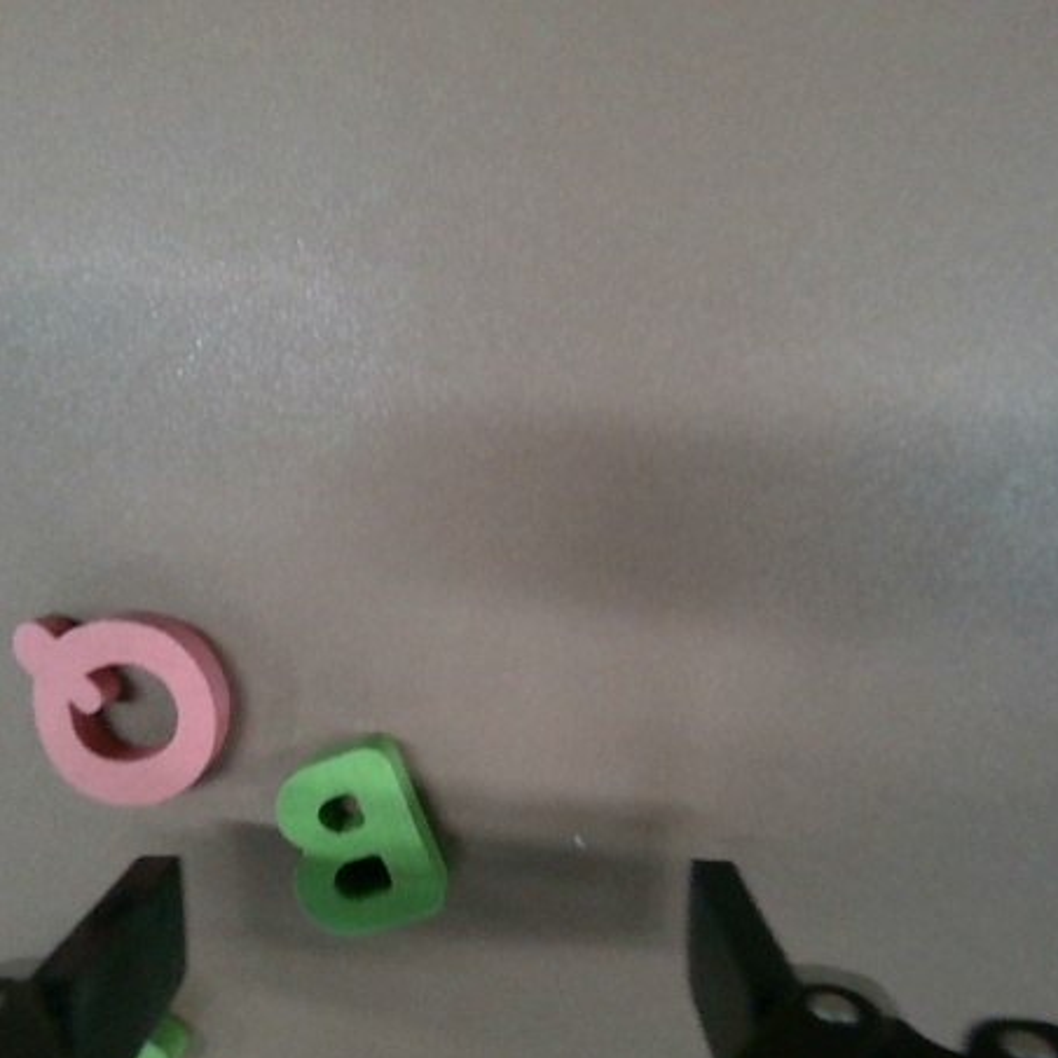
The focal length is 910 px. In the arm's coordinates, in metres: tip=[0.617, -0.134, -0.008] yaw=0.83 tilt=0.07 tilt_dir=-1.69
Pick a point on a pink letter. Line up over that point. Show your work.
Pink letter: at (127, 705)
Where the gripper would land: (435, 914)
Offset right in the image ≈ -0.053 m
Offset up in the image ≈ 0.039 m
Image right, in the arm's axes = (cos(yaw), sin(yaw)) = (cos(0.83), sin(0.83)) = (0.675, 0.738)
Image up, in the arm's axes = (-sin(yaw), cos(yaw)) = (-0.738, 0.675)
Move = offset right × image right + offset up × image up = -0.053 × (0.675, 0.738) + 0.039 × (-0.738, 0.675) = (-0.065, -0.013) m
New position = tip + move = (0.617, -0.134) + (-0.065, -0.013) = (0.552, -0.147) m
Distance to move = √((-0.065)² + (-0.013)²) = 0.066 m
Lined up already (within 0.02 m)? 0.066 ≥ 0.02, so no
